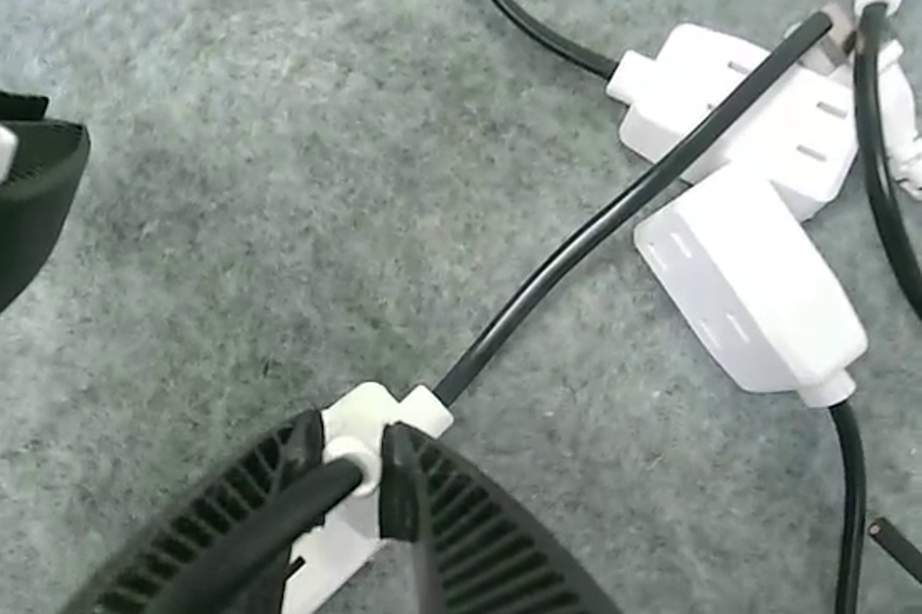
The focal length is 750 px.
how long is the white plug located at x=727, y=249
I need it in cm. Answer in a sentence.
I'd say 5.7 cm.
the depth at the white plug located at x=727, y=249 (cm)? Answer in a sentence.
That's 15.9 cm.
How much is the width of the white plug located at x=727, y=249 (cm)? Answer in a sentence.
I'd put it at 3.2 cm.
